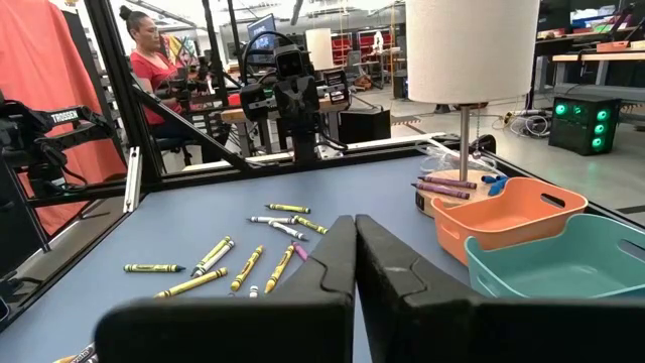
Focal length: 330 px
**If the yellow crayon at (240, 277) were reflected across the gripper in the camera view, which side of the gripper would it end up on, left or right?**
right

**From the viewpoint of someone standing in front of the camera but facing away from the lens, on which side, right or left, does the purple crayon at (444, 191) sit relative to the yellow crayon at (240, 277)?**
right

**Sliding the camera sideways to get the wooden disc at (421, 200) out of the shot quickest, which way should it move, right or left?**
left

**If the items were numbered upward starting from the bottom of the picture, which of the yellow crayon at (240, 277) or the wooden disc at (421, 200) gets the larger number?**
the wooden disc

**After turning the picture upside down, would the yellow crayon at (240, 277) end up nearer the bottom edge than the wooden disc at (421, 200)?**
no

